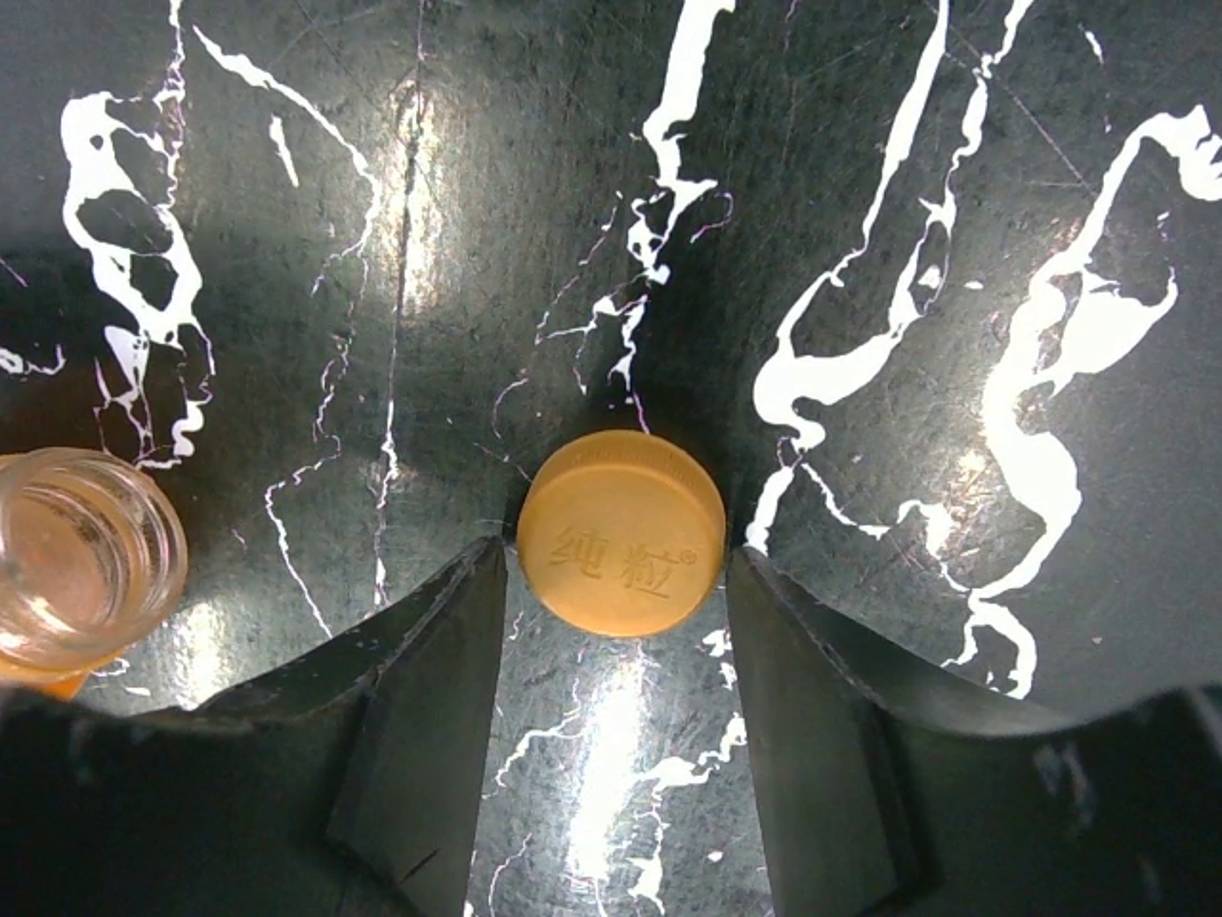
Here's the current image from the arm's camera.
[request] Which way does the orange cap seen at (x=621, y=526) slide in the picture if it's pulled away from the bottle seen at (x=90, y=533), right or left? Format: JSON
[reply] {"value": "right"}
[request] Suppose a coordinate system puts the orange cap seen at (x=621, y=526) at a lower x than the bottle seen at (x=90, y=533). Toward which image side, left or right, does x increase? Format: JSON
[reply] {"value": "left"}
